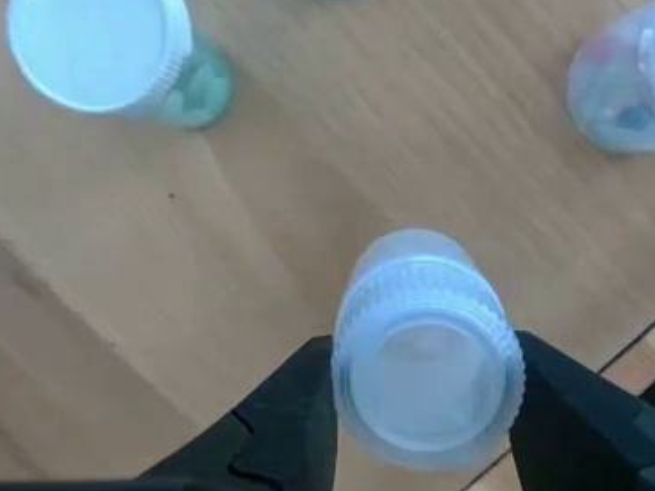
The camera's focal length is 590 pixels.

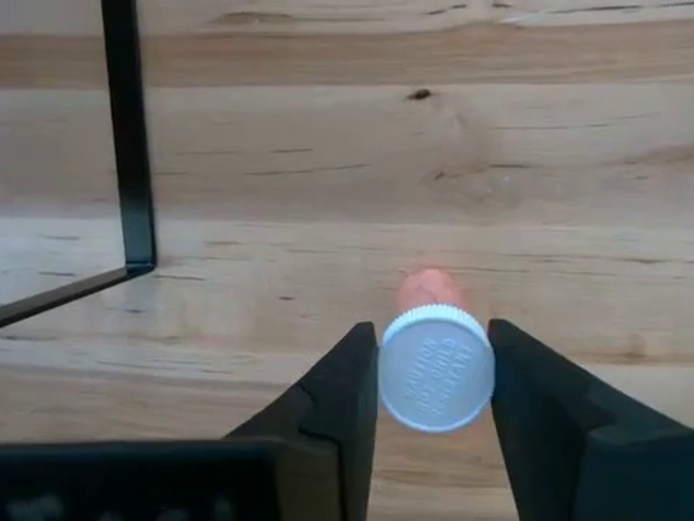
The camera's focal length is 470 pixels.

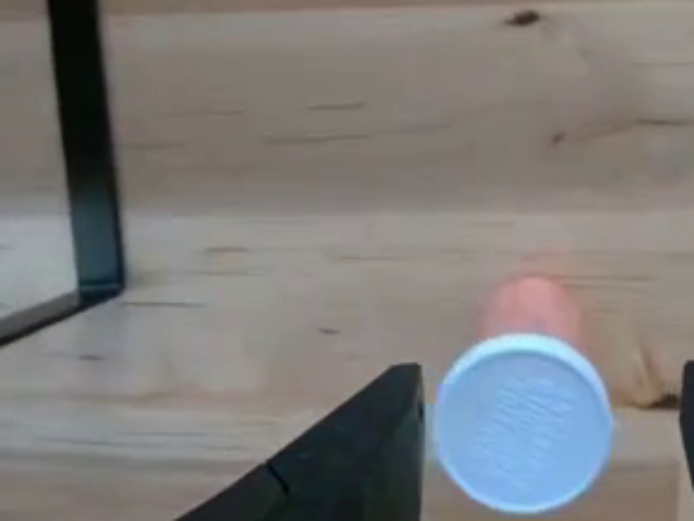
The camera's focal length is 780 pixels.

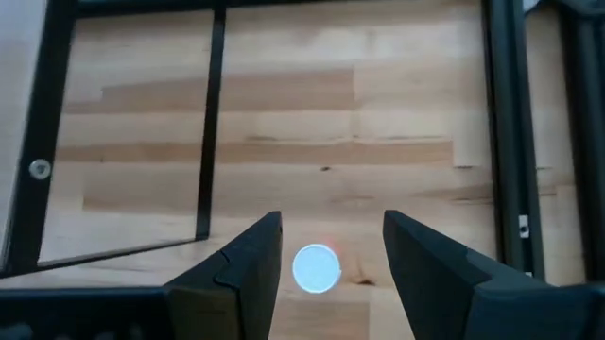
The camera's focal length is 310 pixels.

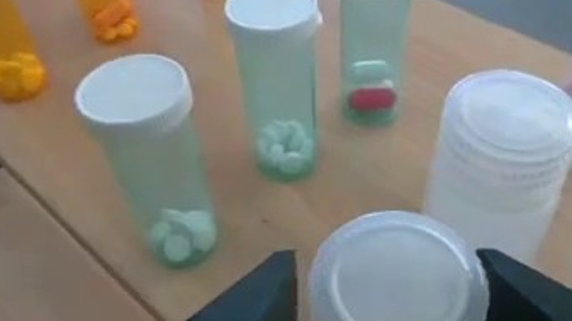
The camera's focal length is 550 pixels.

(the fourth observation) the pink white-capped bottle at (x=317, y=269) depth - 172 mm.
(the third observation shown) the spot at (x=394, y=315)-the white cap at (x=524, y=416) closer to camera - The white cap at (x=524, y=416).
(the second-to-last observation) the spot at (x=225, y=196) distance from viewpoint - 252 mm.
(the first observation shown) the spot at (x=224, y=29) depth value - 155 mm.
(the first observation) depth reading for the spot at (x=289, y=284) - 161 mm.
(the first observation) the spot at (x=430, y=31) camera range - 156 mm.
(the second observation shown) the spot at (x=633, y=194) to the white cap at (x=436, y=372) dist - 101 mm.
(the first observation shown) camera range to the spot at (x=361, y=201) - 160 mm.
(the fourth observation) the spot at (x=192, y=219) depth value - 252 mm.
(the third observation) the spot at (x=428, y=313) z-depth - 179 mm.
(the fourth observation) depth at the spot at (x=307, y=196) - 244 mm.
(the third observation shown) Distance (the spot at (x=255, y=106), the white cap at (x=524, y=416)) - 102 mm.
